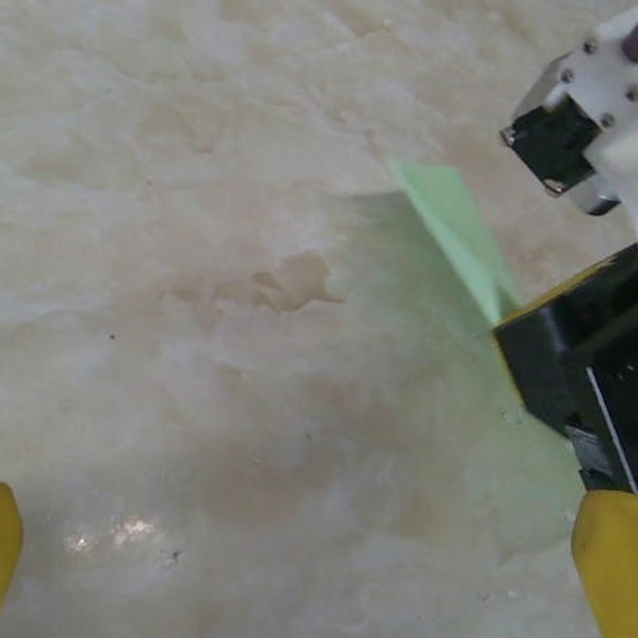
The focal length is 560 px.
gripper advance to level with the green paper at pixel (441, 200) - 9.4 inches
